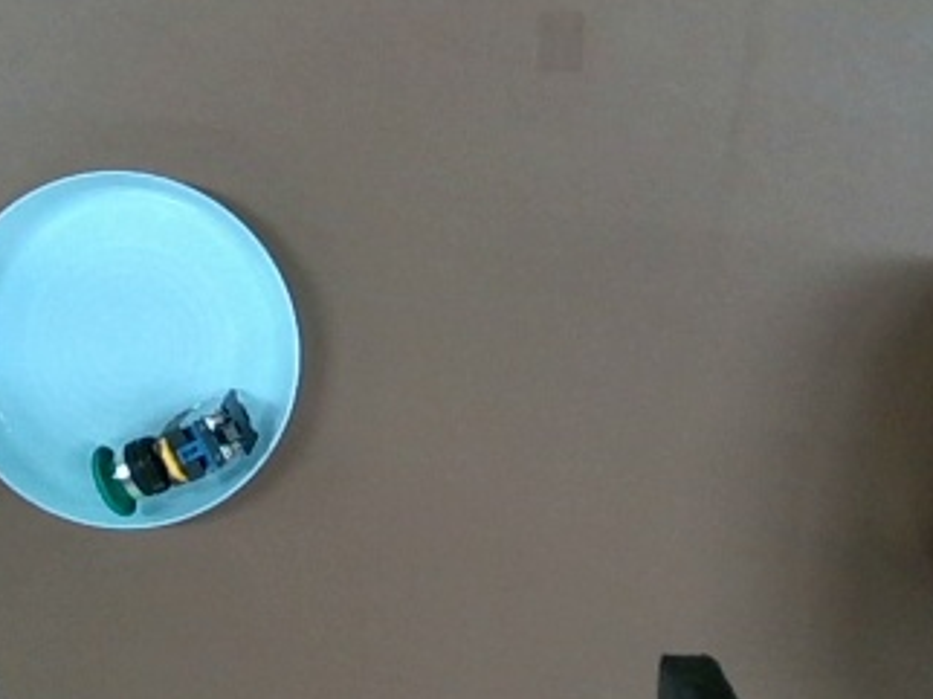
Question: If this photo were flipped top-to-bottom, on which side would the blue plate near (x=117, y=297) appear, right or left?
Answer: left

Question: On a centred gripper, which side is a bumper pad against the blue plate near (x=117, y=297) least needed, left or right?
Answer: right

